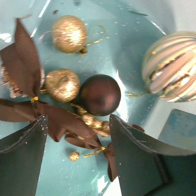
### Is the gripper going to be short of the striped gold bauble at [176, 67] even after moving 0.06 m in the direction it points? (Y/N)
N

### The striped gold bauble at [176, 67], relative to the gripper: left side or right side?
right

### Along the line the hand is pointing, how far ahead of the fingertips does the dark bauble at [100, 95] lie (metres)? Leave out the unit.
0.027

### How far ahead of the fingertips is the brown ribbon ornament at [58, 123], measured along the gripper's pointing direction (metres)? Leave out the unit.
0.007

